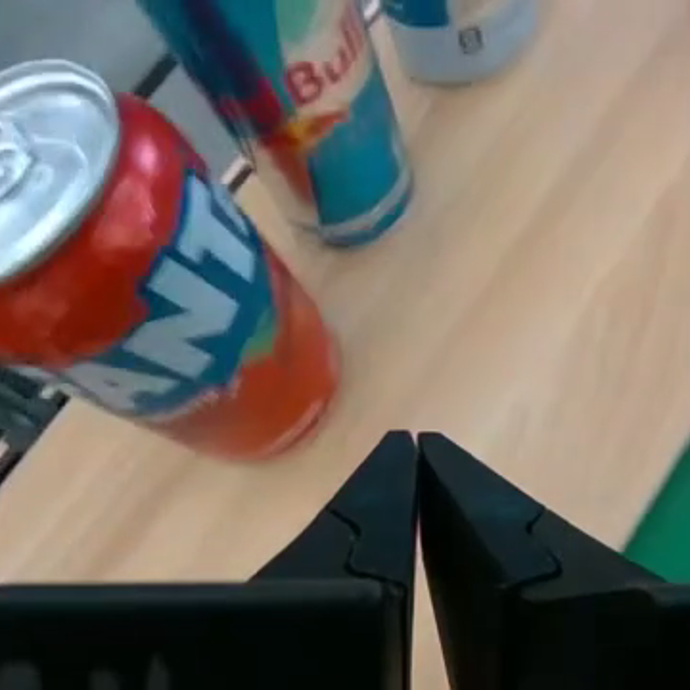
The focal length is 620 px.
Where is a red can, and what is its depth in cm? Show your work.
Pixel: (119, 288)
Edge pixels: (24, 371), (215, 180)
Apparent size = sqrt((215 - 24)^2 + (371 - 180)^2) = 270 px
Real size ≈ 5.9 cm
Depth = focal length * real size / apparent size = 620 * 5.9 / 270 = 13.5 cm
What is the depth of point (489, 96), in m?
0.25
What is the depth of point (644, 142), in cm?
22.3
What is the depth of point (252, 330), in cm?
16.1
